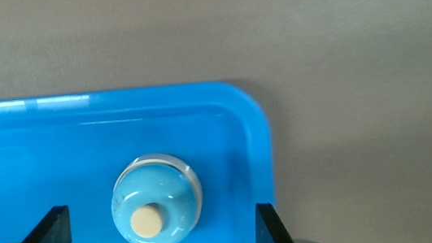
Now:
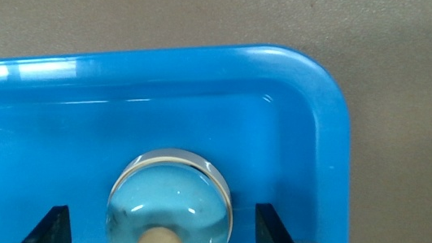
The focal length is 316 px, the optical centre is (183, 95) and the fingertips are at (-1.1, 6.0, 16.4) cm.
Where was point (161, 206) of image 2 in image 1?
[149, 193]
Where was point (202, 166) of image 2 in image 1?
[177, 164]
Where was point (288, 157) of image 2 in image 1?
[236, 156]
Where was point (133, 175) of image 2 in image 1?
[130, 172]
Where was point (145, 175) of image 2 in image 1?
[137, 172]
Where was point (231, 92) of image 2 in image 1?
[195, 112]
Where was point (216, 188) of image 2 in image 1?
[186, 180]
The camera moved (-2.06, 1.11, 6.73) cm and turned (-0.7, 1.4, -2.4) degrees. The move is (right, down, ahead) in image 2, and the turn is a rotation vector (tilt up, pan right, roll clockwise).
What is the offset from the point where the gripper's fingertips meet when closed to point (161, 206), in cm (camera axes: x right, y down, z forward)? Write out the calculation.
Same point in image 1: (149, 193)
Lens distortion: small
Without the rotation = (149, 193) rotated by (0.7, -1.4, 2.4) degrees = (137, 187)
Disparity in x = 137 − 161 = -24 px
Pixels from centre = 137 − 183 = -46 px
Depth = (focal length × move right − pixels from centre × move ahead) ÷ disparity = (316 × (-2.06) − (-46) × 6.73) ÷ (-24) = (-650.96 − (-309.58)) ÷ (-24) = -341.38 ÷ (-24) = 14.2 cm
Right of the camera = (x − centre x) × depth ÷ focal length = (161 − 183) × 14.2 ÷ 316 = -1.0 cm
Down from the camera = (y − centre y) × depth ÷ focal length = (206 − 95) × 14.2 ÷ 316 = 5.0 cm
From the fingertips = (right, down, depth) − fingertips = (-1.0, 5.0, 14.2) − (-1.1, 6.0, 16.4) = (0.1, -1.0, -2.2) cm
Between the fingers? maybe
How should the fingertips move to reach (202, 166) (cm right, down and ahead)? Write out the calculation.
Same point in image 1: (177, 164)
Lens distortion: small
Without the rotation = (177, 164) rotated by (0.7, -1.4, 2.4) degrees = (166, 160)
Disparity in x = 166 − 202 = -36 px
Pixels from centre = 166 − 183 = -17 px
Depth = (focal length × move right − pixels from centre × move ahead) ÷ disparity = (316 × (-2.06) − (-17) × 6.73) ÷ (-36) = (-650.96 − (-114.41)) ÷ (-36) = -536.55 ÷ (-36) = 14.9 cm
Right of the camera = (x − centre x) × depth ÷ focal length = (202 − 183) × 14.9 ÷ 316 = 0.9 cm
Down from the camera = (y − centre y) × depth ÷ focal length = (166 − 95) × 14.9 ÷ 316 = 3.3 cm
From the fingertips = (right, down, depth) − fingertips = (0.9, 3.3, 14.9) − (-1.1, 6.0, 16.4) = (2.0, -2.7, -1.5) cm
Between the fingers? no
